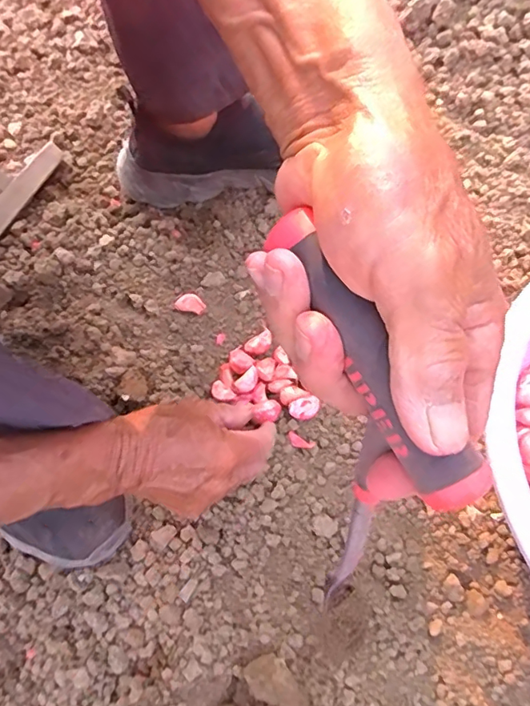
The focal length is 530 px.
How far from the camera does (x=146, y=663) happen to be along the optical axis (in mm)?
427

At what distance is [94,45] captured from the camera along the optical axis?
687 millimetres

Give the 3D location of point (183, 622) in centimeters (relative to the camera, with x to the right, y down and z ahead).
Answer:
(-6.6, 21.8, 42.7)

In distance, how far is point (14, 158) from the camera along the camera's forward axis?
63.4 centimetres

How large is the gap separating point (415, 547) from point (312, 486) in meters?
0.10

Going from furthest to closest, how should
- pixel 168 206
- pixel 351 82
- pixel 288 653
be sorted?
pixel 168 206 > pixel 288 653 > pixel 351 82

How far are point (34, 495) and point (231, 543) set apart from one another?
18.2 cm

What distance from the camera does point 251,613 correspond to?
43.3cm

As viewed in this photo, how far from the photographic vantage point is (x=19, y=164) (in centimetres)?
63.2

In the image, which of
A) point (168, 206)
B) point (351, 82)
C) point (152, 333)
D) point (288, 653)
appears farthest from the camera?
point (168, 206)

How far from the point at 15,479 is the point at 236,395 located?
0.21 meters

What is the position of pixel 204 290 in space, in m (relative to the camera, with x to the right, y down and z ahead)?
(-0.063, -0.065, 0.554)

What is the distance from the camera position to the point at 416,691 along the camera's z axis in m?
0.41

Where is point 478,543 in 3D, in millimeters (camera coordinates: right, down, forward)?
(181, 162, 448)

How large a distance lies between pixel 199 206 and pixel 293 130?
42.4 cm

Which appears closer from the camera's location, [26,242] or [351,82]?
[351,82]

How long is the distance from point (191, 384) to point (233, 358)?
0.05 metres

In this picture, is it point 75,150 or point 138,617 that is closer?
point 138,617

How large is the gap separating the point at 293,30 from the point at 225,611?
0.41m

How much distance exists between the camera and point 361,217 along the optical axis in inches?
6.09

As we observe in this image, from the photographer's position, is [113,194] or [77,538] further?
[113,194]

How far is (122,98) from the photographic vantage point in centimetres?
65.4

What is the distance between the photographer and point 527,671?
408 mm
